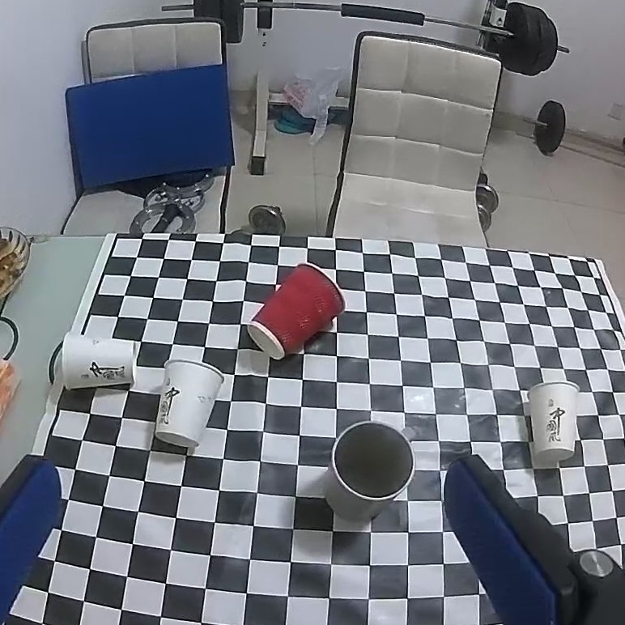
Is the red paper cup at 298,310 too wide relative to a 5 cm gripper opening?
Yes.
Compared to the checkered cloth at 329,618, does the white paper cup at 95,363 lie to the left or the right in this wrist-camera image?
Left.
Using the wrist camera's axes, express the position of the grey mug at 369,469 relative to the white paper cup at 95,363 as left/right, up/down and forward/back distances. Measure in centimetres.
Right 31.5 cm / down 10.6 cm / back 8.9 cm.
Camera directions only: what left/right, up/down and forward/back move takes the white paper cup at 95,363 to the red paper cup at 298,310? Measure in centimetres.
Right 24.9 cm / up 6.5 cm / forward 3.4 cm.
